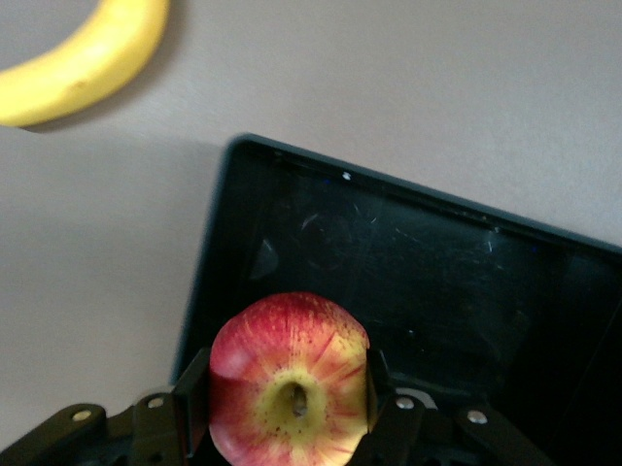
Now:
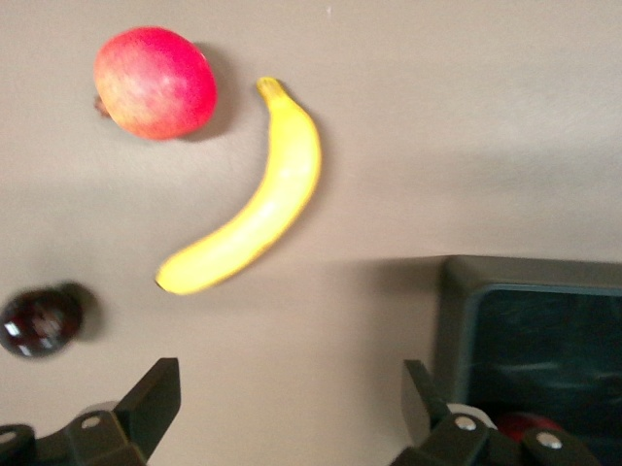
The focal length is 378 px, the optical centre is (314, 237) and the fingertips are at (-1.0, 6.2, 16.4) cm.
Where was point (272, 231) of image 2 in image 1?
[90, 70]
